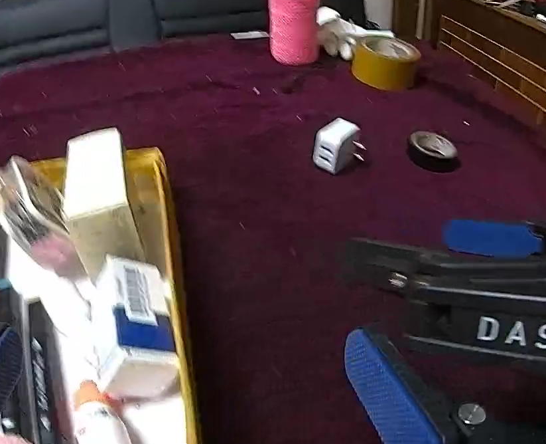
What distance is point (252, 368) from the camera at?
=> 0.235 meters
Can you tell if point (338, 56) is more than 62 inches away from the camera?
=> No
